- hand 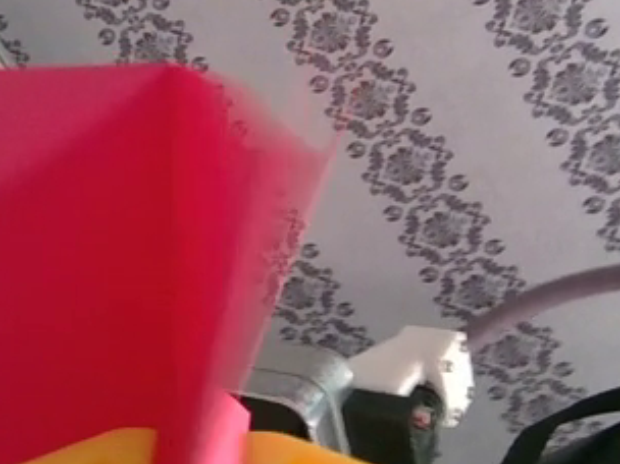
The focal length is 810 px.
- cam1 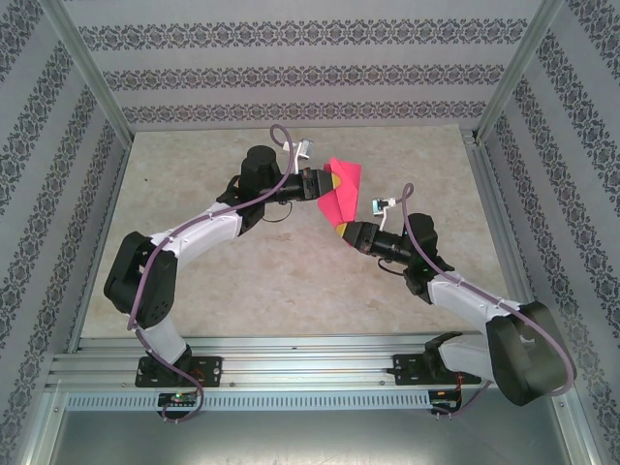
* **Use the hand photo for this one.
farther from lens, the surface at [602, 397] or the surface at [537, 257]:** The surface at [537, 257].
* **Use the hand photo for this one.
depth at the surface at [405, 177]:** 25.1 inches.
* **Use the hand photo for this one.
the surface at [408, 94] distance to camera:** 24.1 inches.
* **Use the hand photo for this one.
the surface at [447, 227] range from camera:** 25.5 inches.
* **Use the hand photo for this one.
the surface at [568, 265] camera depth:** 25.4 inches.
